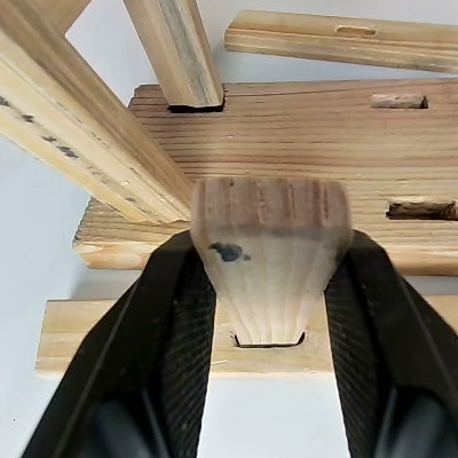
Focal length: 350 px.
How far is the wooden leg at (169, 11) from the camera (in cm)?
18.0
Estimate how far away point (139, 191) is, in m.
0.14
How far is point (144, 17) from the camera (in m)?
0.18
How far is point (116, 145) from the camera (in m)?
0.12
